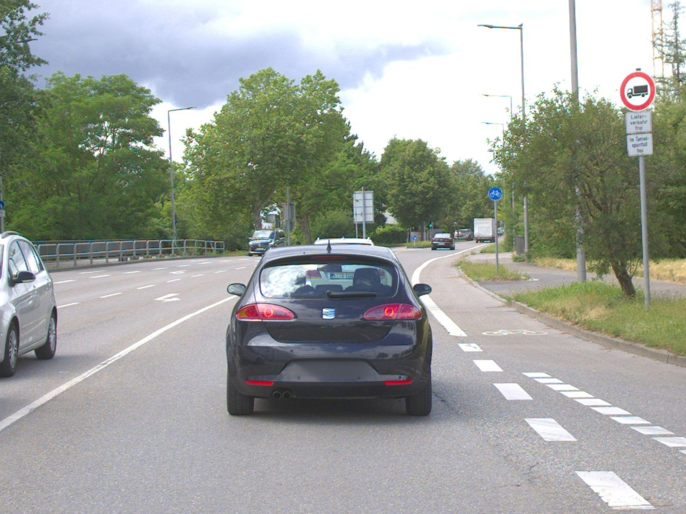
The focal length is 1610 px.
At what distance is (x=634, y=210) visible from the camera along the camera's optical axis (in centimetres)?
2725

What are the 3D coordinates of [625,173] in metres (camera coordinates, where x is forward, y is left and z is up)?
(26.51, -4.63, 1.37)

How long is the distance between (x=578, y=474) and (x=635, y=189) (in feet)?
54.0

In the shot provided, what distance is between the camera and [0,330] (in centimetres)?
1686

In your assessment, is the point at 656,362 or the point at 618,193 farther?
the point at 618,193

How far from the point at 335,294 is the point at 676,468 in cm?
354

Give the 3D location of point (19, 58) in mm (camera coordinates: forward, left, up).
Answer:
(70114, 14101, 8624)

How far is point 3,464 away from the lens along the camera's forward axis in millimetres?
10738

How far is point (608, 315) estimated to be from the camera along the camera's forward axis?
24414mm

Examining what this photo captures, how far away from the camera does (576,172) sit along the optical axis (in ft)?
82.8

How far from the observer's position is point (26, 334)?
1748 centimetres

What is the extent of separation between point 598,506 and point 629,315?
49.8ft

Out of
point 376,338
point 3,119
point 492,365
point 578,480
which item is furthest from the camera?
point 3,119

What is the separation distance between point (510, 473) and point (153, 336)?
1445 cm

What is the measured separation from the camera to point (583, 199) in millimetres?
25744

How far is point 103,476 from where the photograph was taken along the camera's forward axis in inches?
401

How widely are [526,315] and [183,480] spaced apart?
799 inches

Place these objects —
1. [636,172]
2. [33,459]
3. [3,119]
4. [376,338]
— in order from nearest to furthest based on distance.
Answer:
[33,459]
[376,338]
[636,172]
[3,119]

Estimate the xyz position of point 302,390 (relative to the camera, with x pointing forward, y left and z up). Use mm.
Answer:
(12515, 318, -1031)

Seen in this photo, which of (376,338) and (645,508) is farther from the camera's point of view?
(376,338)

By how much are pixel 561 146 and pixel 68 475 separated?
16593 millimetres

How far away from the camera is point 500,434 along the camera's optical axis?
41.2 feet

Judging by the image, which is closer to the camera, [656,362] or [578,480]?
[578,480]
